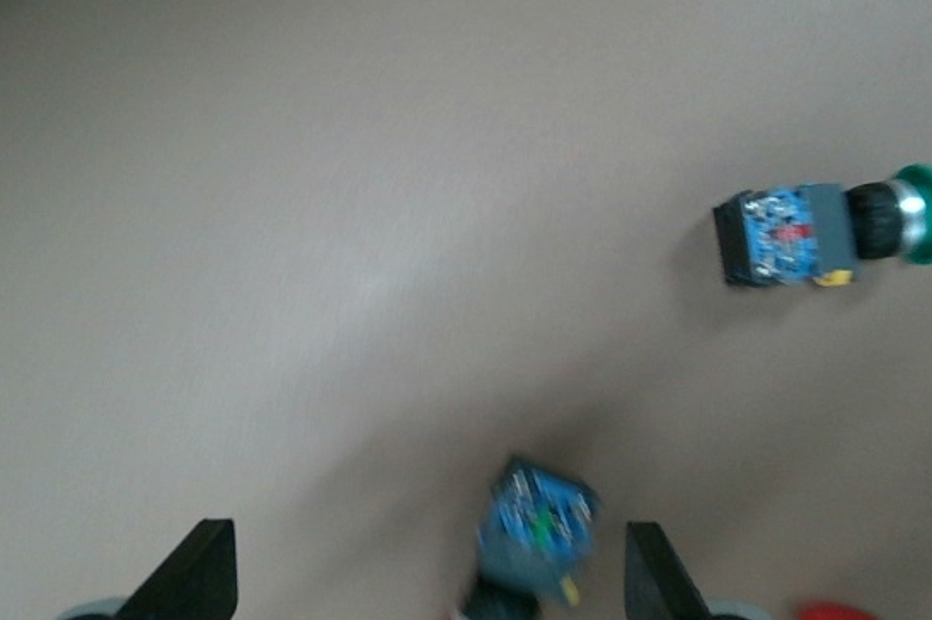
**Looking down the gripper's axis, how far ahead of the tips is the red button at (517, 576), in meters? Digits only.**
0.068

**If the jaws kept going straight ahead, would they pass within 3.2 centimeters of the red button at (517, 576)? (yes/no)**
No.

